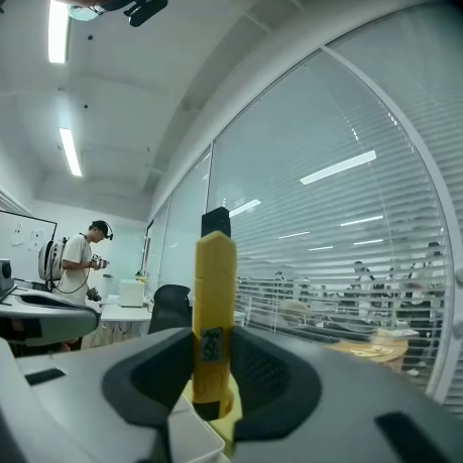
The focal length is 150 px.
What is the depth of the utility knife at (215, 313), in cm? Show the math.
Physical span ≈ 2.7 cm
Opposite edges: (193, 313), (233, 314)
Apparent span = √((233 − 193)² + (314 − 313)²) = 40 px
Distance = focal length × physical span ÷ apparent span = 150 × 2.7 ÷ 40 = 10.1 cm
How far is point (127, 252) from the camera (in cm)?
323.7
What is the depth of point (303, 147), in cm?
46.7
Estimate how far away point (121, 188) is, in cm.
322.5
